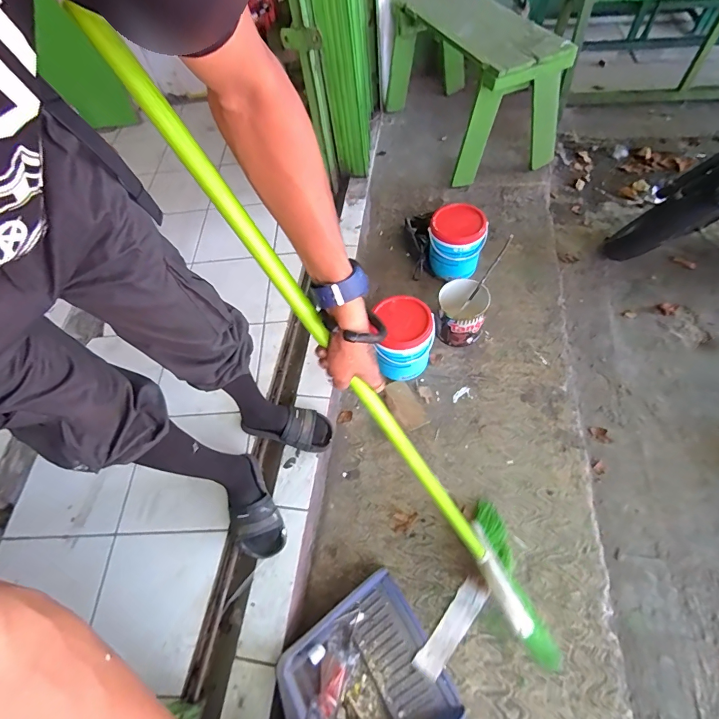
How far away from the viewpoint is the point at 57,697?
10.24 inches

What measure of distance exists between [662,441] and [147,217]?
1.317 meters

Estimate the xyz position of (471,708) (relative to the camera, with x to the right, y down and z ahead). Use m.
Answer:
(0.230, 0.716, 0.788)

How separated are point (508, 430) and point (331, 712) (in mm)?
759

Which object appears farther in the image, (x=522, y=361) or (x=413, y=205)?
(x=413, y=205)

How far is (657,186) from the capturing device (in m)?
1.550

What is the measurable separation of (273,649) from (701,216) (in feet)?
4.799

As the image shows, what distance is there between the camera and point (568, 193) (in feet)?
5.129

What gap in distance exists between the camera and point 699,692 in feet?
2.633

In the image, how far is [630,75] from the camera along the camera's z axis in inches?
79.36

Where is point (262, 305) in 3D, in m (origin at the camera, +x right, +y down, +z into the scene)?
(-0.308, -0.172, 1.215)

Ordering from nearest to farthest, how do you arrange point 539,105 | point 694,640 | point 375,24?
point 694,640, point 539,105, point 375,24

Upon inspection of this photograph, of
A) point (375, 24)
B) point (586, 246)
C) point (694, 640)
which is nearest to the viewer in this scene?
point (694, 640)

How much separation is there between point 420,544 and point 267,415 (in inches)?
19.50

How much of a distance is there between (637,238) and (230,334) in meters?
1.269

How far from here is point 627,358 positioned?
1.185m

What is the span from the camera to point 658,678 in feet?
2.664

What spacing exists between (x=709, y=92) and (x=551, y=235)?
114.9 cm

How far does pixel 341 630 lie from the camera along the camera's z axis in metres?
0.859

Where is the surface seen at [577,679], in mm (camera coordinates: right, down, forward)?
(454, 664, 797)

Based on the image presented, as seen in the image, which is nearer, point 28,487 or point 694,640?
point 694,640

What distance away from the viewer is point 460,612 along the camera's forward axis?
2.871ft

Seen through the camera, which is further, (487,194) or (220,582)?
(487,194)
